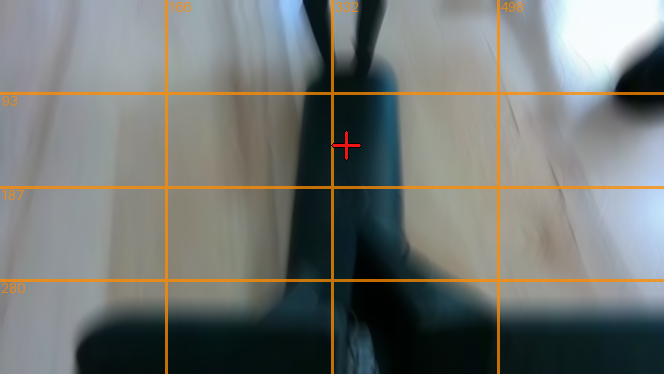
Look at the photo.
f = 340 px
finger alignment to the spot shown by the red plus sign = 0.5 cm left, 2.8 cm up
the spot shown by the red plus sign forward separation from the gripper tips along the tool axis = 2.2 cm
